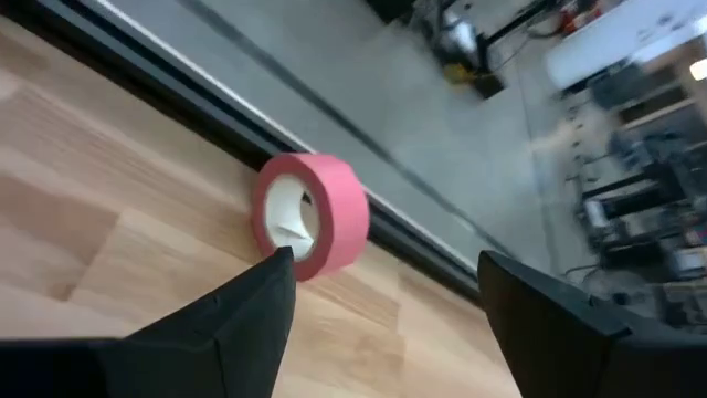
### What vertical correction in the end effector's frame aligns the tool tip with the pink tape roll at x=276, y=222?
down: 3 cm

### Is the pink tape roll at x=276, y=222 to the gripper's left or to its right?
left

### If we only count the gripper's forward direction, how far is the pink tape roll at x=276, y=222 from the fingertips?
11 cm

